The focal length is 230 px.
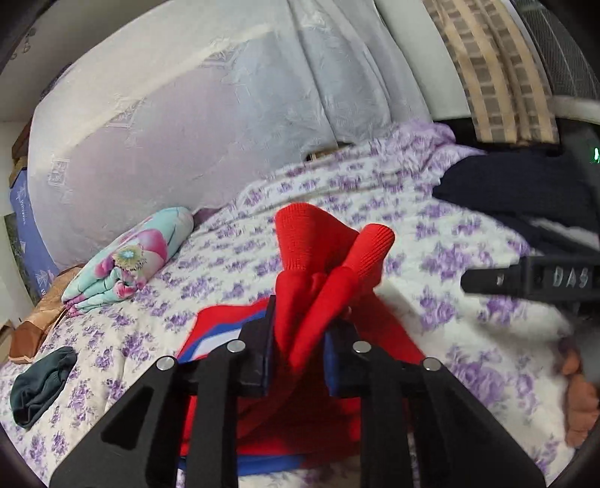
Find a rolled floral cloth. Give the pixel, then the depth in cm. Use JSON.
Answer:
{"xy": [127, 262], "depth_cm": 43.0}

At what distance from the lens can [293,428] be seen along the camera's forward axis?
12.4 centimetres

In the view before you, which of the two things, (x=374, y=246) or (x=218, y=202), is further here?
(x=218, y=202)

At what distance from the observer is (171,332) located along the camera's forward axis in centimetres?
29.3

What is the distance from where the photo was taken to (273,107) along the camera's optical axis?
26.47 inches

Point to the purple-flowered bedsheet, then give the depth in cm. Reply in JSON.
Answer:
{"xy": [468, 338], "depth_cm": 14.4}

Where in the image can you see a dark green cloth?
(41, 386)

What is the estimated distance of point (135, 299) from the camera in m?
0.402

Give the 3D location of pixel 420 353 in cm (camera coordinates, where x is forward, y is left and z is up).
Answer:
(15.3, -10.0, -8.7)

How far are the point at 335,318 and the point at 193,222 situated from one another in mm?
824

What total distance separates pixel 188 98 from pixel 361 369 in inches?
36.55

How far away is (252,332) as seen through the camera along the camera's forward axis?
0.086m

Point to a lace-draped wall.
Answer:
(187, 112)

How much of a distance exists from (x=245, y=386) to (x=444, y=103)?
1.046 meters

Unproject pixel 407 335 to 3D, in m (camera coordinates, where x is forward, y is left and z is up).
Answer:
(0.173, -0.096, -0.078)

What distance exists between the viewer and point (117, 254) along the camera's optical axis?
1.420 ft

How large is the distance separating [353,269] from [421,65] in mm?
1023

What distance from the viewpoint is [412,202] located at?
0.449 metres

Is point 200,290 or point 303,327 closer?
point 303,327

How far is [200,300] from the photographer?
0.360 metres
